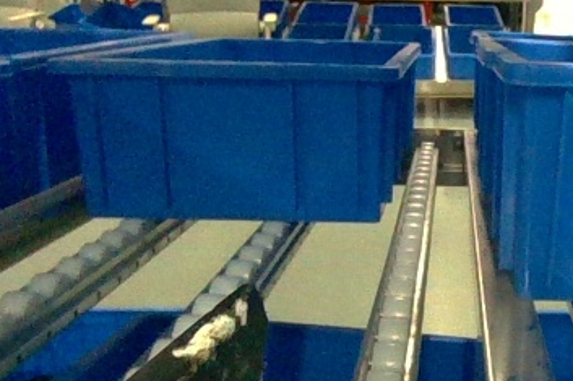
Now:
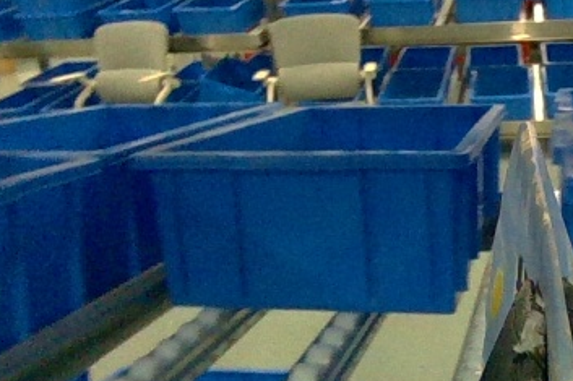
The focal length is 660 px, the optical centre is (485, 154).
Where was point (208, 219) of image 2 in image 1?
[131, 127]
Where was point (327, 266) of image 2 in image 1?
[254, 176]
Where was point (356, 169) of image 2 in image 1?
[287, 80]
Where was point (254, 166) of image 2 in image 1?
[182, 73]
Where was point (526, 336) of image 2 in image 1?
on the gripper
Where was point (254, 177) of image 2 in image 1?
[182, 85]
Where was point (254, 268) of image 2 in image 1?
[178, 178]
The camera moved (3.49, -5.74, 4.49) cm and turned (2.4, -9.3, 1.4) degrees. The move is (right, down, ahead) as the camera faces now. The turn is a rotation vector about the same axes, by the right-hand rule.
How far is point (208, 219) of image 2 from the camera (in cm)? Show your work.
In image 1: (131, 127)
Lens distortion: small
With the camera's turn undone = (131, 127) rotated by (-2.4, 9.3, -1.4) degrees = (259, 162)
Disparity in y = 162 - 219 = -57 px
Pixels from centre = 162 - 154 = 8 px
Depth = (focal length · move down - pixels from centre · move ahead) / disparity = (660 · (-5.74) - 8 · 4.49) / (-57) = (-3788.4 - 35.92) / (-57) = -3824.32 / (-57) = 67.1 cm
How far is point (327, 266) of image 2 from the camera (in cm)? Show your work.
In image 1: (254, 176)
Lens distortion: small
With the camera's turn undone = (254, 176) rotated by (-2.4, 9.3, -1.4) degrees = (369, 206)
Disparity in y = 206 - 266 = -60 px
Pixels from centre = 206 - 154 = 52 px
Depth = (focal length · move down - pixels from centre · move ahead) / disparity = (660 · (-5.74) - 52 · 4.49) / (-60) = (-3788.4 - 233.48) / (-60) = -4021.88 / (-60) = 67.0 cm
